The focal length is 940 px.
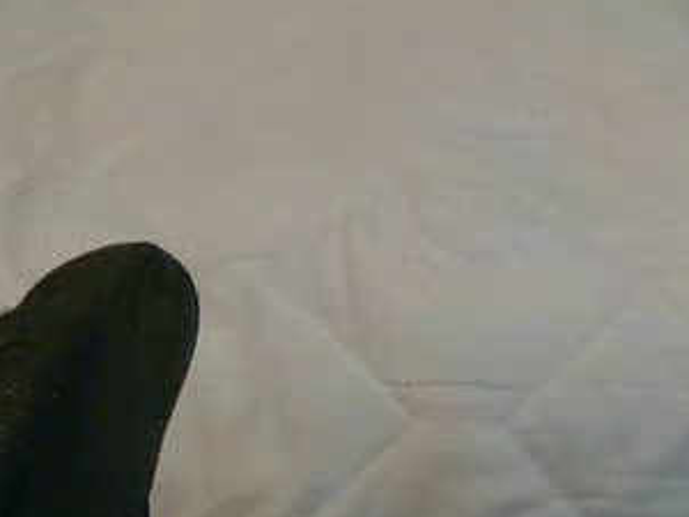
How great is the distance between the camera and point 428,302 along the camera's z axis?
384 mm

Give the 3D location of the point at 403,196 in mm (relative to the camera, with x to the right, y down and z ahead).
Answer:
(27, -27, 428)

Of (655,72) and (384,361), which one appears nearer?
(384,361)

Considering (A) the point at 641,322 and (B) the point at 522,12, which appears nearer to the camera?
(A) the point at 641,322

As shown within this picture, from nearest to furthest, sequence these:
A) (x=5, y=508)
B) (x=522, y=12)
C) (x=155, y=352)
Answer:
(x=5, y=508)
(x=155, y=352)
(x=522, y=12)

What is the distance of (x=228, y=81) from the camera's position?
1.699ft

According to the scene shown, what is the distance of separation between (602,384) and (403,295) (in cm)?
8.7

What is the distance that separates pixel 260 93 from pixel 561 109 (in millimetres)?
159

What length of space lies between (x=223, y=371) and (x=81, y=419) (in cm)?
30.3

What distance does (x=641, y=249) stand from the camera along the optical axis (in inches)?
15.41

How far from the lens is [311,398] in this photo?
365mm

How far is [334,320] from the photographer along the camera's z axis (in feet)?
1.256

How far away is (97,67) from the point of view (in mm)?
542

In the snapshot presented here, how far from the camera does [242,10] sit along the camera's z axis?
1.919 ft

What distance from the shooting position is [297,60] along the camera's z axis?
1.738ft

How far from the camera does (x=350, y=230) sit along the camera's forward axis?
414 mm

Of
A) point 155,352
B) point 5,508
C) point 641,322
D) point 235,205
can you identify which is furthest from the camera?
point 235,205

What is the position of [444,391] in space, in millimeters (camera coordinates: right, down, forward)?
(39, 52, 362)

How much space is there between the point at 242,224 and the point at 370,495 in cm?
13.8

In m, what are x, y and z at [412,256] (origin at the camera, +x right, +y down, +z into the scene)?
(0.029, 0.000, 0.401)

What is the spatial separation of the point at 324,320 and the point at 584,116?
0.178 m

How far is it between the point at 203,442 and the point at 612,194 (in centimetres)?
20.6

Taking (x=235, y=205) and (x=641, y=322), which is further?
(x=235, y=205)
